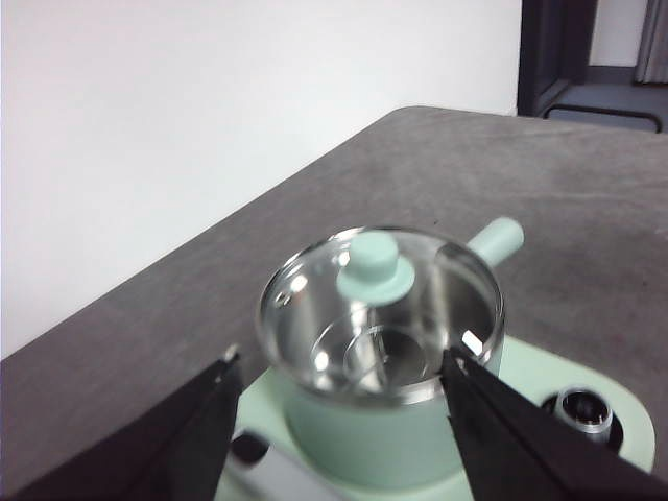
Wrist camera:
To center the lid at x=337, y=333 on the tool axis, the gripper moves 0.4 cm left and 11.6 cm down.
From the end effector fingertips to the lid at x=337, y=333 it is 24.3 cm.
